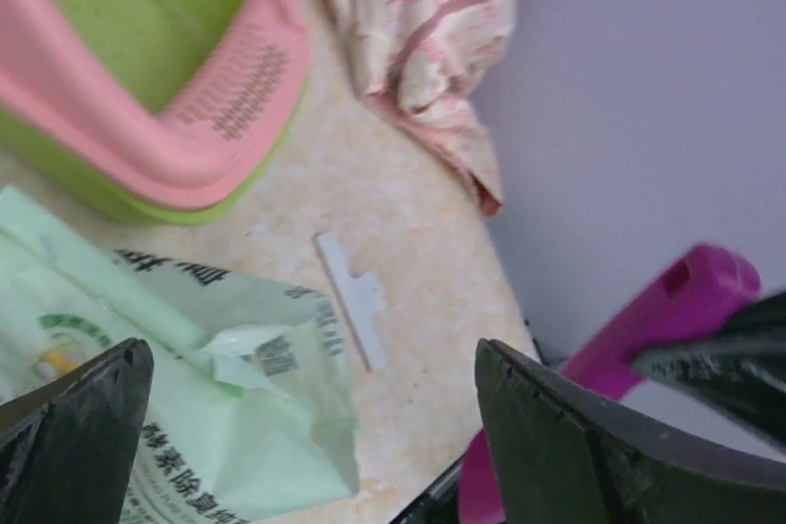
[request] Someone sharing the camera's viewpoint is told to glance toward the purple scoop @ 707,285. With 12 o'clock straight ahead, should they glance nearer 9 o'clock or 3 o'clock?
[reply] 3 o'clock
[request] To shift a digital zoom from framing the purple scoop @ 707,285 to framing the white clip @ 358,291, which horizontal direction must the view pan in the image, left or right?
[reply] Left
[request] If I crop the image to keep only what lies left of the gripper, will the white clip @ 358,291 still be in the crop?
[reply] No
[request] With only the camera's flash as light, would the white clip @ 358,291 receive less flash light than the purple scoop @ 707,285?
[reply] Yes
